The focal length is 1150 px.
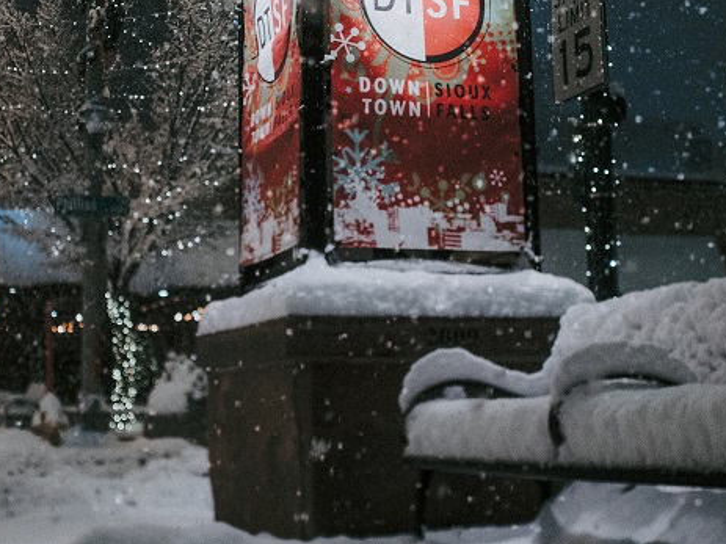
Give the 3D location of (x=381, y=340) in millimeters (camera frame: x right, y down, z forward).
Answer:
(88, 362, 6378)

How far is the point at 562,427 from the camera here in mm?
4294

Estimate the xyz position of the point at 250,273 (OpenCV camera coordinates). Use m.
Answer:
(-0.79, 0.01, 7.95)

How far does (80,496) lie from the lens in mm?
10878

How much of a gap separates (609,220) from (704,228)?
23.7m

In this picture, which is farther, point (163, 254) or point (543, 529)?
point (163, 254)

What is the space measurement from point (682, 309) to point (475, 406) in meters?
0.94

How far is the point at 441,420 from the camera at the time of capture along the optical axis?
5.31 m

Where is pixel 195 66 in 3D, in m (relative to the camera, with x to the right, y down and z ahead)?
(-3.54, -4.34, 23.82)

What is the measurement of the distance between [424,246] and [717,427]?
3572mm

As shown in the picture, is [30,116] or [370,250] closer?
[370,250]

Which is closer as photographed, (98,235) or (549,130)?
(98,235)

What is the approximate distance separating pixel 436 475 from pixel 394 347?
705mm

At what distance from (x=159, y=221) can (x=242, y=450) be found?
1719 centimetres

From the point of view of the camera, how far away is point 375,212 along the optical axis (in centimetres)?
685

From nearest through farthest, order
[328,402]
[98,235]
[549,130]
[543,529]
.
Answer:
[543,529], [328,402], [98,235], [549,130]

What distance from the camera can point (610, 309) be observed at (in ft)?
18.3

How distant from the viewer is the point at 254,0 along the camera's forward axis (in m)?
7.83

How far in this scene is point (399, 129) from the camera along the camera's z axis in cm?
692

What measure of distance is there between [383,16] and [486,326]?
195 centimetres

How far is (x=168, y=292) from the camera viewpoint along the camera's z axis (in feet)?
87.2

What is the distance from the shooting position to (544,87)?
33019mm

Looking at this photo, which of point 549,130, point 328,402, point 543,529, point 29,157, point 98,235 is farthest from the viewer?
point 549,130
